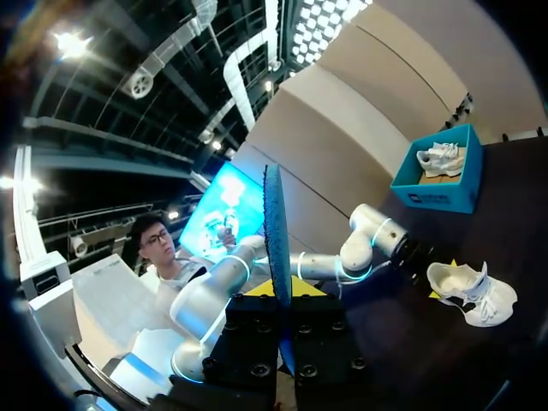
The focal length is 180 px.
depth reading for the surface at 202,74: 3.93 m
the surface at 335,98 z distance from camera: 1.59 m
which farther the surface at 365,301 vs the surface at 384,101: the surface at 384,101
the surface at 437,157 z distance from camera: 0.51 m
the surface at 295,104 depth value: 1.52 m
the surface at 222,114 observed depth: 5.54 m
